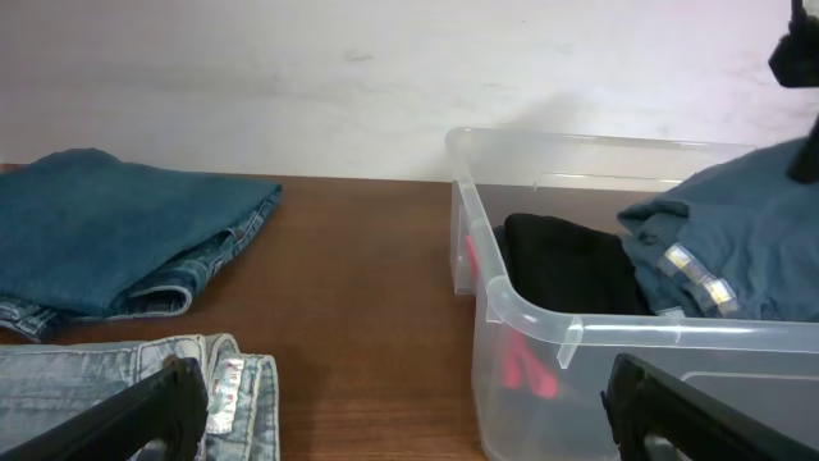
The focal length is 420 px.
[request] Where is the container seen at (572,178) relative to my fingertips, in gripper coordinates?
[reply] In gripper coordinates, the offset from the fingertips to the container seen at (572,178) is 0.16 m right, 0.07 m down and 0.33 m forward.
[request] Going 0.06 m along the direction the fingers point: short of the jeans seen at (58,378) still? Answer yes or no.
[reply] Yes.
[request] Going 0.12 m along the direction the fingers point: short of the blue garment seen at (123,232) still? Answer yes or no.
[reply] Yes.
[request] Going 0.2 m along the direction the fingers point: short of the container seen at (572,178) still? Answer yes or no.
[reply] Yes.
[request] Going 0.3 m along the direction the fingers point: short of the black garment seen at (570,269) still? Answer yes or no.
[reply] No.
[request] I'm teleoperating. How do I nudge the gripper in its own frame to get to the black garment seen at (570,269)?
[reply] Move the gripper 0.13 m right, 0.10 m down and 0.21 m forward.
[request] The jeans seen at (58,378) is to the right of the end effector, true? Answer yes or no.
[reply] No.
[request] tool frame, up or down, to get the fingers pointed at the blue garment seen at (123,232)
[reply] In the gripper's own frame, the vertical direction toward the blue garment seen at (123,232) is down.
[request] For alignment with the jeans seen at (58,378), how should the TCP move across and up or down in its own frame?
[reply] The in-plane displacement from the gripper axis to the jeans seen at (58,378) amounts to 0.20 m left and 0.11 m down.
